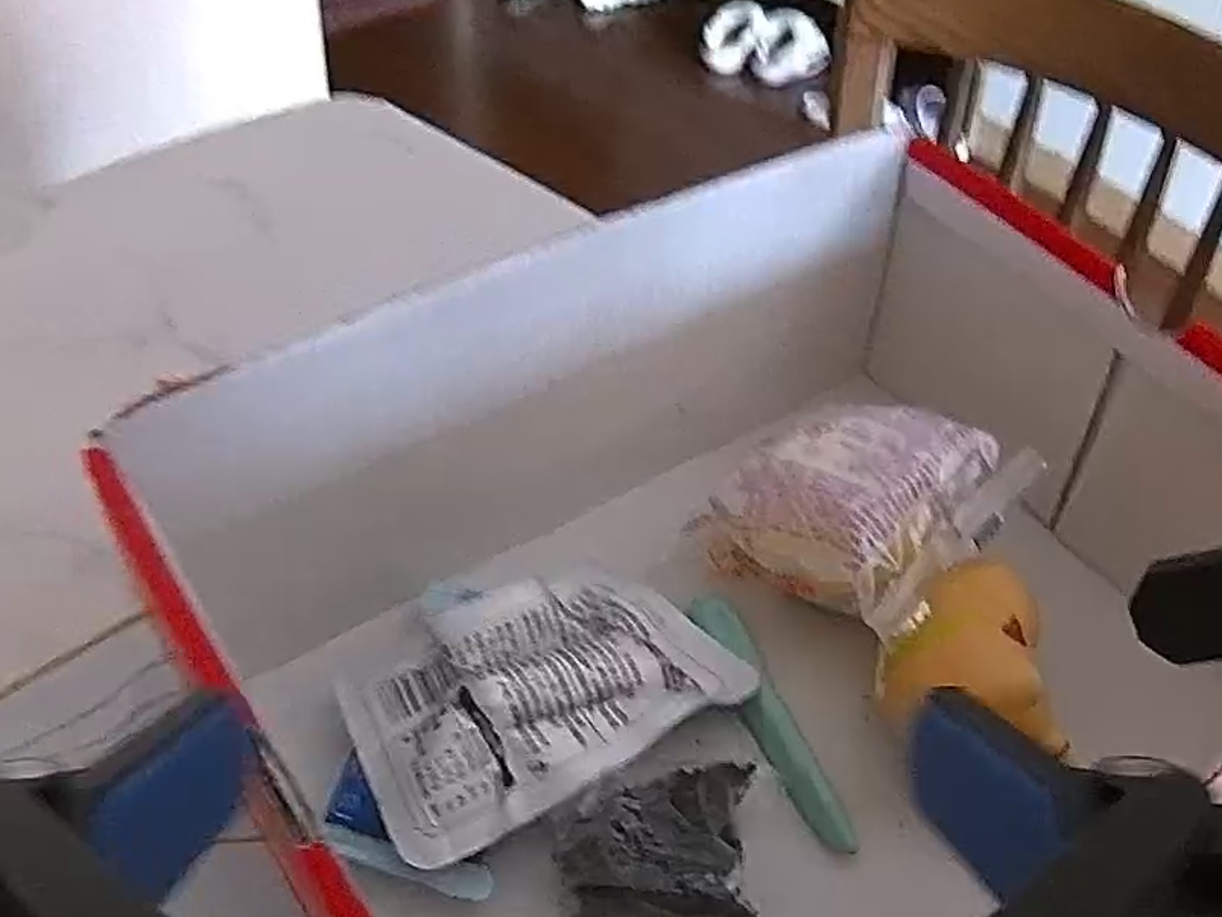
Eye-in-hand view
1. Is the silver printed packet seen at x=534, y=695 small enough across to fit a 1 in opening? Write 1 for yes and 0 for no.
0
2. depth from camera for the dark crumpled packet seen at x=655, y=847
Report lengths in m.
About 0.265 m.
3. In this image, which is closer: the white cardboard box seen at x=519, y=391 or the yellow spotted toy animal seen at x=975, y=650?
The yellow spotted toy animal.
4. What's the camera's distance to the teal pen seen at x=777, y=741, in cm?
About 31.0 cm.
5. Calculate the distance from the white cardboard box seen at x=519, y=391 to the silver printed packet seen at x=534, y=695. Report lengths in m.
About 0.087 m.
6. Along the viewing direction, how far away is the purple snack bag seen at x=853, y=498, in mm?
About 307 mm.
